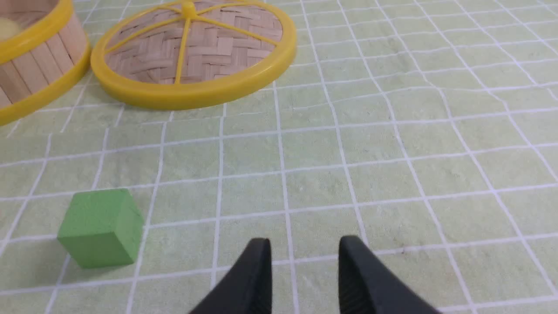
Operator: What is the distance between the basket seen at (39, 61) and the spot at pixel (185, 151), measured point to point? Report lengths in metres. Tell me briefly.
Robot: Around 0.160 metres.
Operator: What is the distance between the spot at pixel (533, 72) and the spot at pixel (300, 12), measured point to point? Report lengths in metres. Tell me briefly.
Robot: Around 0.242 metres.
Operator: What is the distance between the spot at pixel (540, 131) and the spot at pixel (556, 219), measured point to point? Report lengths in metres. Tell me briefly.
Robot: Around 0.080 metres.
